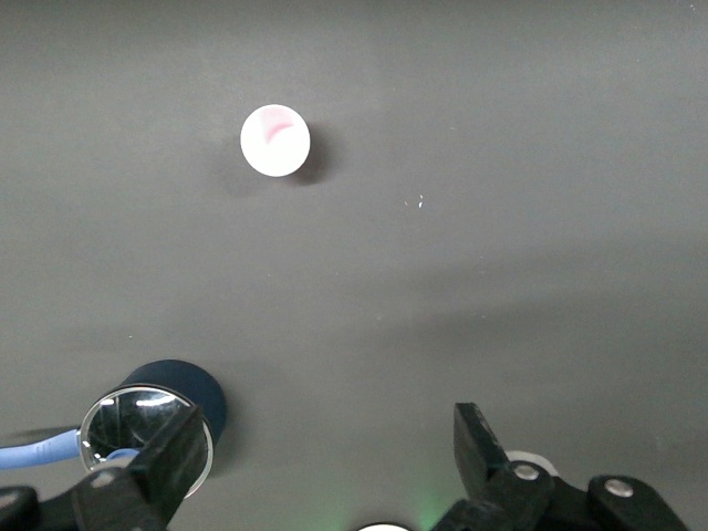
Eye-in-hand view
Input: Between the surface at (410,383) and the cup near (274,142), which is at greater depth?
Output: the surface at (410,383)
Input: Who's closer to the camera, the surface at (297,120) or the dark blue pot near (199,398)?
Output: the surface at (297,120)
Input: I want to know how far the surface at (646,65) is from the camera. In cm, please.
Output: roughly 53.4 centimeters
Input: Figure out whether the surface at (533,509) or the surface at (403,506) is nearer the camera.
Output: the surface at (533,509)
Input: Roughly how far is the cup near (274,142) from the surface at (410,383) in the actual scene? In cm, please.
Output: roughly 38.7 centimeters
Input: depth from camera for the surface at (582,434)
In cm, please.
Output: roughly 65.8 centimeters
